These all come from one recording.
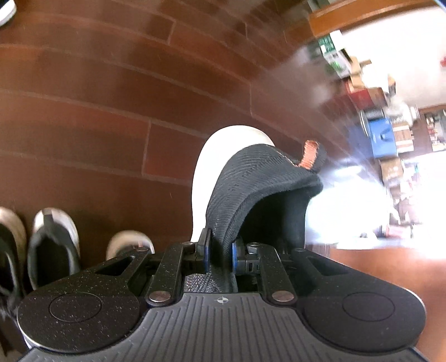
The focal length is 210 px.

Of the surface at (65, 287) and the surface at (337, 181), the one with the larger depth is the surface at (337, 181).
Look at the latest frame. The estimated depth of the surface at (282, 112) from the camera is 28.7 inches.
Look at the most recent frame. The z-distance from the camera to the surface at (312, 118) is 35.0 inches.
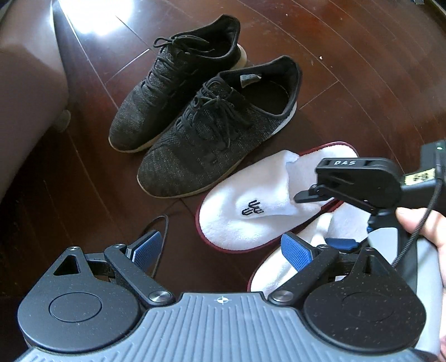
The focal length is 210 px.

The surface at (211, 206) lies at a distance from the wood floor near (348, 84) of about 13.5 inches.
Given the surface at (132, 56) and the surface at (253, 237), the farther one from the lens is the surface at (132, 56).
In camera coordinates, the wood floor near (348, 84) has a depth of 12.2 inches.
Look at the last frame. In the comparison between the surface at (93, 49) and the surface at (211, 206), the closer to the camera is the surface at (211, 206).
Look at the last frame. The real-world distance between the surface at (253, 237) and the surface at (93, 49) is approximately 20.7 inches.
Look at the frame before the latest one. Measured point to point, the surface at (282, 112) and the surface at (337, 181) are 21.1 inches apart.
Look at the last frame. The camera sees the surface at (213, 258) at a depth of 12.2 inches.
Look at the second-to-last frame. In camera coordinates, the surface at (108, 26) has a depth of 13.5 inches.
